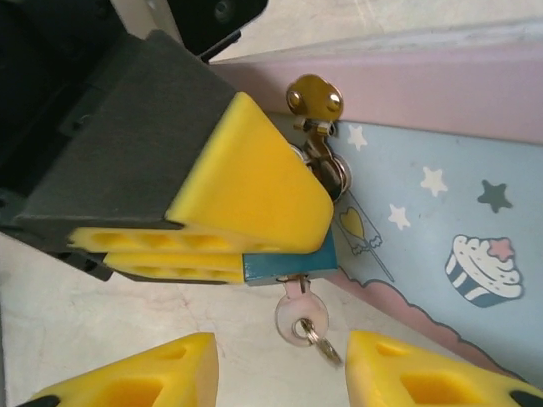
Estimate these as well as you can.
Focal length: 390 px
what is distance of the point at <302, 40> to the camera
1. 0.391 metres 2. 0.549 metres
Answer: 1
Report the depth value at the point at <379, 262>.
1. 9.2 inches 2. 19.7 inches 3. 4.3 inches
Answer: 3
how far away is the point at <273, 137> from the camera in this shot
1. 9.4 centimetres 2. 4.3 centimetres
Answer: 1
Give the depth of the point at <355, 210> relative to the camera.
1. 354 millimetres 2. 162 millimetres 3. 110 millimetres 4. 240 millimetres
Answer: 3
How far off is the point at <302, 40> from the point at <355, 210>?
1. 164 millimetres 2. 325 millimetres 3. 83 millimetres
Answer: 2
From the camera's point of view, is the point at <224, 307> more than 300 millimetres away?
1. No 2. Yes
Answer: 1
